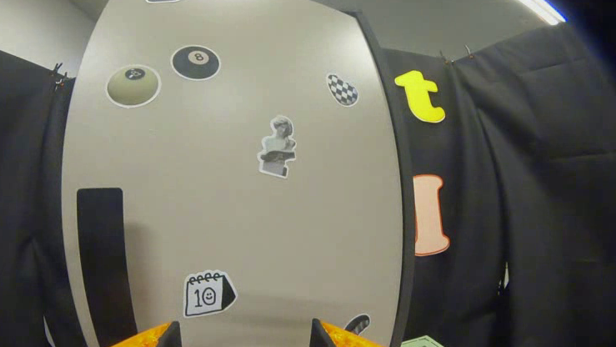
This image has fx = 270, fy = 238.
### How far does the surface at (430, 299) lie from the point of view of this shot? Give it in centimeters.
75.5 cm

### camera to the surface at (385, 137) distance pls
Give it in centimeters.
31.6 cm

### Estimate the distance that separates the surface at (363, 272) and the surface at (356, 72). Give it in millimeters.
270 mm

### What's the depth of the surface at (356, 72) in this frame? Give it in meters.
0.320 m

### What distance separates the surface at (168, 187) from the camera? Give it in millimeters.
183 mm

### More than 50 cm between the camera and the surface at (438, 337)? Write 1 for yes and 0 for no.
1

